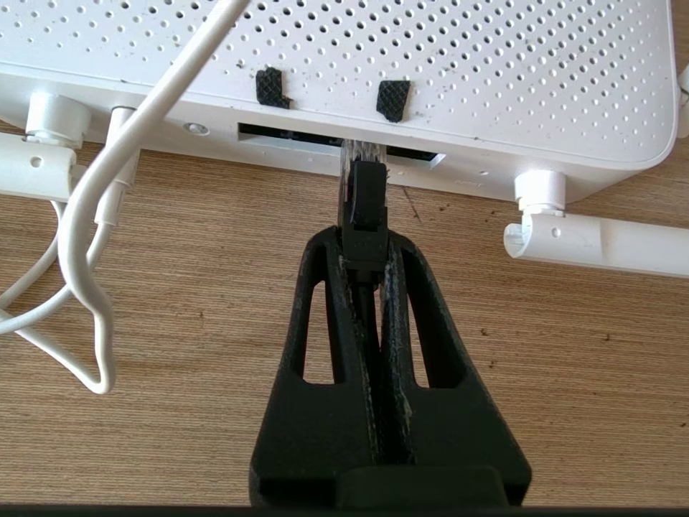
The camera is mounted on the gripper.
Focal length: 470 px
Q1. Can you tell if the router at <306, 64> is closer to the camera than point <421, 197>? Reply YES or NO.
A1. YES

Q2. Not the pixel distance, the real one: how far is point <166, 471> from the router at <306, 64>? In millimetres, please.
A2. 119

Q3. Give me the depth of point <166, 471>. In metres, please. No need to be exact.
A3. 0.13

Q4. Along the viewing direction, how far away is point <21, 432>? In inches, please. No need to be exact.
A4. 5

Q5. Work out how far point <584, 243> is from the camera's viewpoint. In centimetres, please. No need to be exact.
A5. 14

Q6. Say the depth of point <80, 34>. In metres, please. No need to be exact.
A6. 0.11

